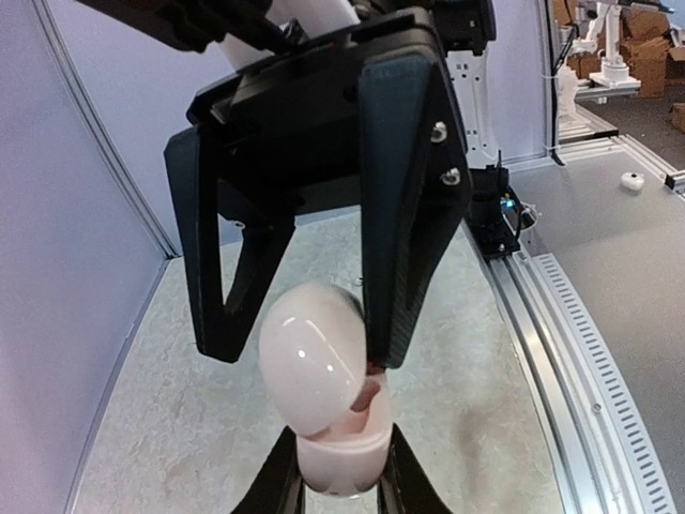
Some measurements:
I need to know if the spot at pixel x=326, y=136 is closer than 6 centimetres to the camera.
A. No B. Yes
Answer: A. No
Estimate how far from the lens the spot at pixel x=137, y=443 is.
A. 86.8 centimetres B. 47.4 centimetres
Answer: B. 47.4 centimetres
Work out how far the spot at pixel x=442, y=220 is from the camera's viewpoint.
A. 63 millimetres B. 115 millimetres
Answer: B. 115 millimetres
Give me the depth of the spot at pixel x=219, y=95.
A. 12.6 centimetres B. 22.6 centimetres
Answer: A. 12.6 centimetres
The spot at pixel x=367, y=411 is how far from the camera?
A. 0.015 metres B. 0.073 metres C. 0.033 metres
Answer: B. 0.073 metres
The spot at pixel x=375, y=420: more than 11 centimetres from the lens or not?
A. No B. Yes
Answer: A. No
